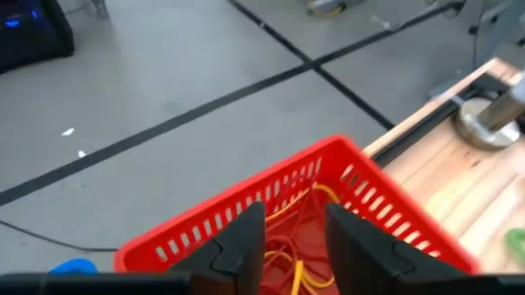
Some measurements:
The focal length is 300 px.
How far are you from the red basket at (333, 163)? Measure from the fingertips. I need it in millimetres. 102 mm
